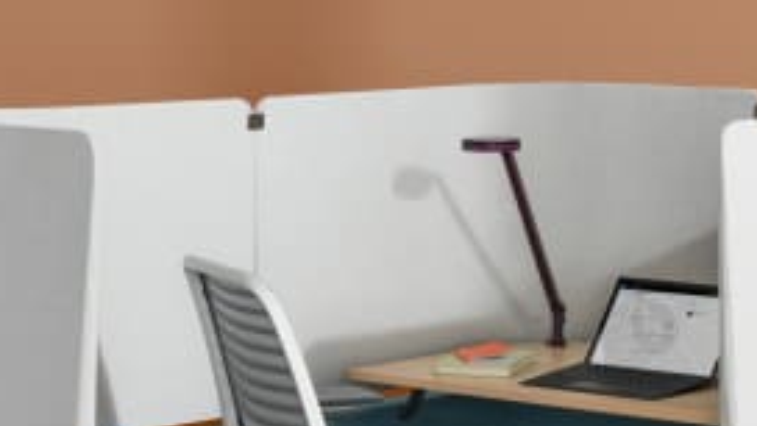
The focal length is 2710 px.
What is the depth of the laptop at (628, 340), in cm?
510.5
